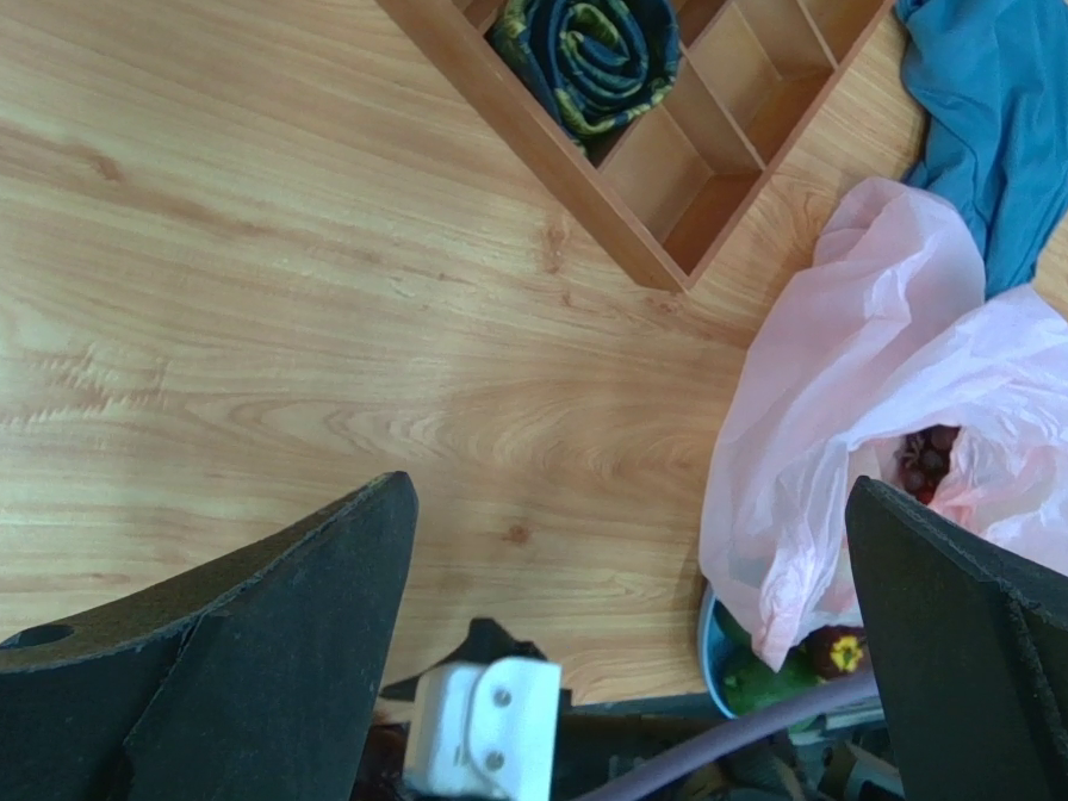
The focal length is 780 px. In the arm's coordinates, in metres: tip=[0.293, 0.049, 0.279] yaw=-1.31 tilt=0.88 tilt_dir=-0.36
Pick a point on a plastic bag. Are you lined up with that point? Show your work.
Plastic bag: at (827, 374)
Spot straight below the gripper: (300, 343)
Error right in the image ≈ 0.250 m
Error up in the image ≈ -0.021 m
Image right, in the arm's axes = (cos(yaw), sin(yaw)) = (cos(-1.31), sin(-1.31)) = (0.258, -0.966)
Image up, in the arm's axes = (-sin(yaw), cos(yaw)) = (0.966, 0.258)
Move = error right · image right + error up · image up = 0.250 · (0.258, -0.966) + (-0.021) · (0.966, 0.258) = (0.044, -0.247) m
Goal = tip + move = (0.293, 0.049) + (0.044, -0.247) = (0.337, -0.198) m
Distance to move = √(0.044² + (-0.247)²) = 0.251 m
Lined up (within 0.02 m)? 0.251 ≥ 0.02, so no
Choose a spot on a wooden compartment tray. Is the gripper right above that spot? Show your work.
Wooden compartment tray: at (780, 17)
Spot straight below the gripper: (300, 343)
Error right in the image ≈ 0.273 m
Error up in the image ≈ 0.183 m
Image right, in the arm's axes = (cos(yaw), sin(yaw)) = (cos(-1.31), sin(-1.31)) = (0.258, -0.966)
Image up, in the arm's axes = (-sin(yaw), cos(yaw)) = (0.966, 0.258)
Move = error right · image right + error up · image up = 0.273 · (0.258, -0.966) + 0.183 · (0.966, 0.258) = (0.247, -0.217) m
Goal = tip + move = (0.293, 0.049) + (0.247, -0.217) = (0.540, -0.168) m
Distance to move = √(0.247² + (-0.217)²) = 0.329 m
Lined up (within 0.02 m)? 0.329 ≥ 0.02, so no
